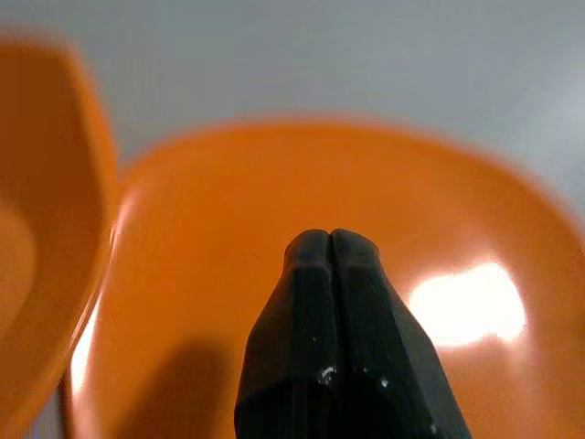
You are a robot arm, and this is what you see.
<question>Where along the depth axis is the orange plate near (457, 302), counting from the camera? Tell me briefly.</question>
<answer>The orange plate near (457, 302) sits about 16.3 centimetres away.</answer>
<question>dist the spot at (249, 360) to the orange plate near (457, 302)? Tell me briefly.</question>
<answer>~12.6 centimetres</answer>
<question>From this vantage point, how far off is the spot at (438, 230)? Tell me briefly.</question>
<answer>It's 18.0 centimetres away.</answer>
